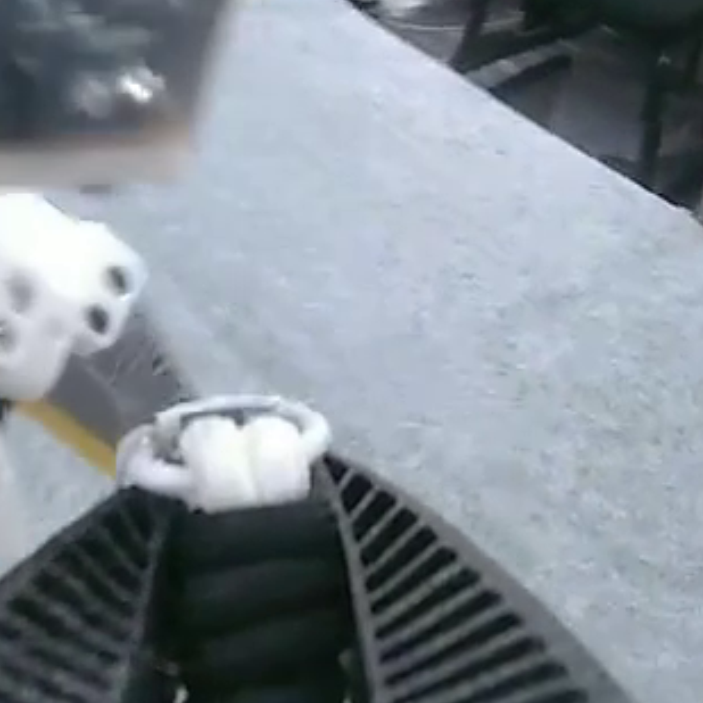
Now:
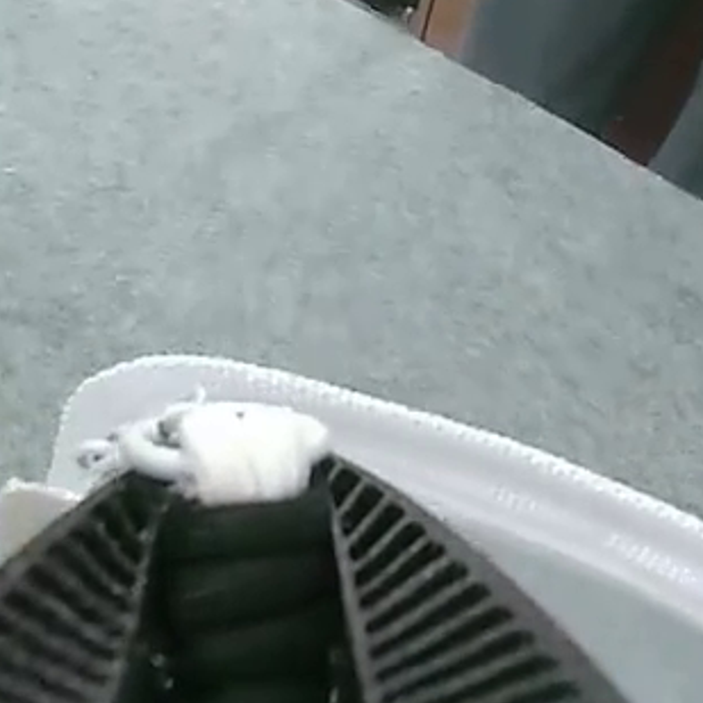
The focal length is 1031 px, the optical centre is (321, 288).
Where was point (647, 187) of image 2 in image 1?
out of view
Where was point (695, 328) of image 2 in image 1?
out of view
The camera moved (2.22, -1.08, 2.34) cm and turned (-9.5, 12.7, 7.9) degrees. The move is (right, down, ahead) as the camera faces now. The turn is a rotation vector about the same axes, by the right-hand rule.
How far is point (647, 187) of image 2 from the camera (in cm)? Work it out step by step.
Same point in image 1: out of view, so can't triangulate
Depth ≈ 53.2 cm
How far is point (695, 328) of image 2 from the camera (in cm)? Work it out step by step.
Same point in image 1: out of view, so can't triangulate
Depth ≈ 46.7 cm
